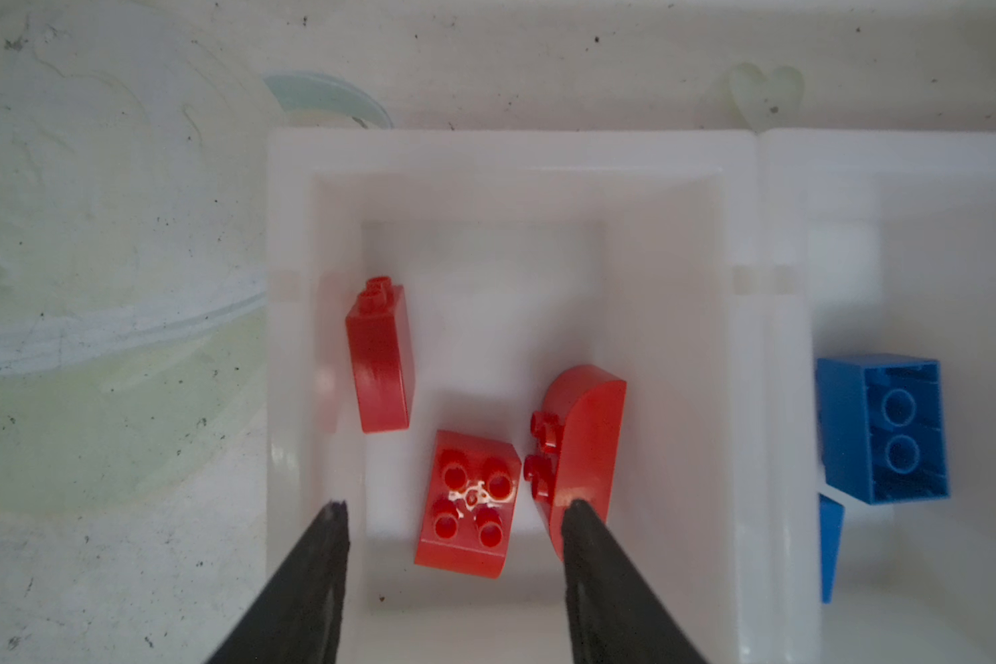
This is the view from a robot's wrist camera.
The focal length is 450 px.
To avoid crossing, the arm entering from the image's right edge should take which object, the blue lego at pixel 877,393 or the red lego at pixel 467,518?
the blue lego
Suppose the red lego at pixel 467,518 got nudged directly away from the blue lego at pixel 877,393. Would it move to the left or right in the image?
left
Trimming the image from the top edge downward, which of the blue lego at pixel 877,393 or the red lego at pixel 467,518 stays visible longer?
the red lego
